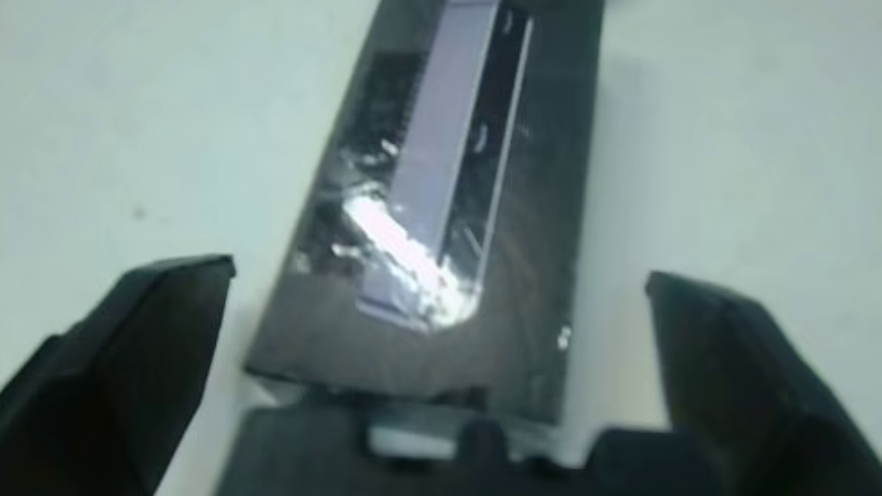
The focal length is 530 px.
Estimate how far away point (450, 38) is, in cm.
11.9
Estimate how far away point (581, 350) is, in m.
0.112
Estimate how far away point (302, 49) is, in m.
0.159
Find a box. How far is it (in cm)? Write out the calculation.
Pixel: (424, 291)
Edge pixels: (317, 177), (582, 204)
Size in the image = √((582 - 317)² + (204 - 177)²) = 266 px
True size ≈ 5.2 cm
Depth = focal length × true size / size in the image = 530 × 5.2 / 266 = 10.4 cm
